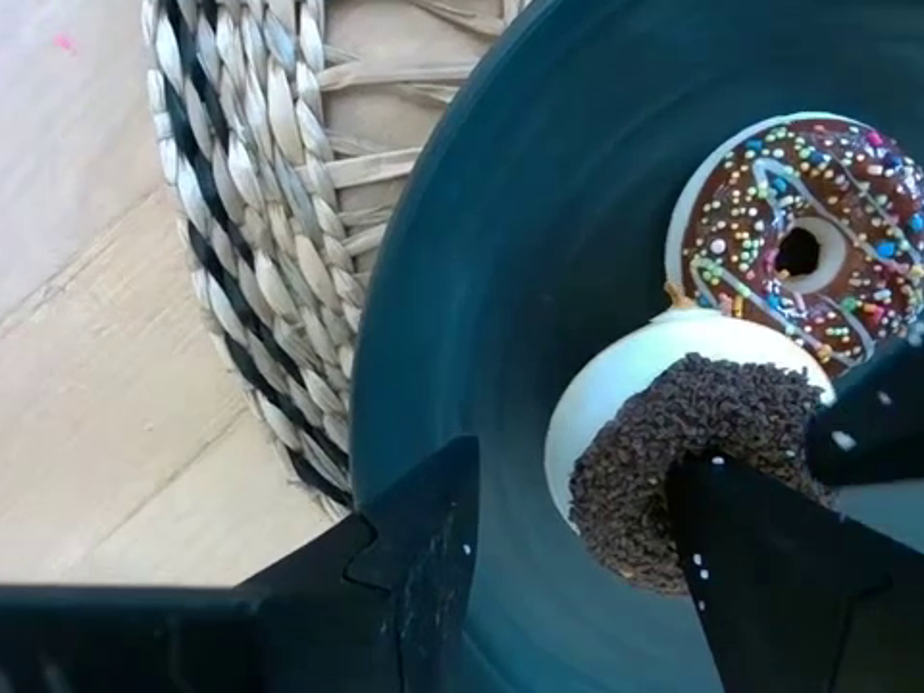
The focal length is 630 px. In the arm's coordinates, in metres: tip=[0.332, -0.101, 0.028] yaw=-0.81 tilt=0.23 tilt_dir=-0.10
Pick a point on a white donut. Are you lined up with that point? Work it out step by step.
White donut: pixel (686, 453)
Spot straight below the gripper: (556, 461)
Gap right in the image ~ 0.014 m
Gap up in the image ~ 0.009 m
Image right, in the arm's axes = (cos(yaw), sin(yaw)) = (cos(-0.81), sin(-0.81)) = (0.689, -0.724)
Image up, in the arm's axes = (-sin(yaw), cos(yaw)) = (0.724, 0.689)
Move = gap right * image right + gap up * image up = 0.014 * (0.689, -0.724) + 0.009 * (0.724, 0.689) = (0.016, -0.004) m
Goal = tip + move = (0.332, -0.101) + (0.016, -0.004) = (0.348, -0.105) m
Distance to move = sqrt(0.016**2 + (-0.004)**2) = 0.016 m
Lined up (within 0.02 m)? 0.016 < 0.02, so yes
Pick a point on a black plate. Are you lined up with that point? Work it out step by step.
Black plate: pixel (513, 289)
Spot straight below the gripper: (556, 461)
Gap right in the image ~ -0.005 m
Gap up in the image ~ 0.030 m
Image right, in the arm's axes = (cos(yaw), sin(yaw)) = (cos(-0.81), sin(-0.81)) = (0.689, -0.724)
Image up, in the arm's axes = (-sin(yaw), cos(yaw)) = (0.724, 0.689)
Move = gap right * image right + gap up * image up = -0.005 * (0.689, -0.724) + 0.030 * (0.724, 0.689) = (0.018, 0.024) m
Goal = tip + move = (0.332, -0.101) + (0.018, 0.024) = (0.350, -0.077) m
Distance to move = sqrt(0.018**2 + 0.024**2) = 0.030 m
Lined up (within 0.02 m)? 0.030 >= 0.02, so no
